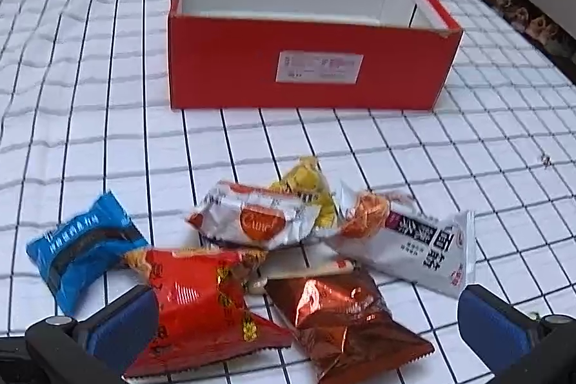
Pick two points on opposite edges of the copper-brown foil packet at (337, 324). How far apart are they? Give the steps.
True size: about 6.0 cm
Opposite edges: (301, 348), (382, 297)
Size in pixels = sqrt((382 - 301)^2 + (348 - 297)^2) = 96 px
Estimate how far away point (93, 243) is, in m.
0.300
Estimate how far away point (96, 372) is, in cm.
7.3
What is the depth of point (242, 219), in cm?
32.7
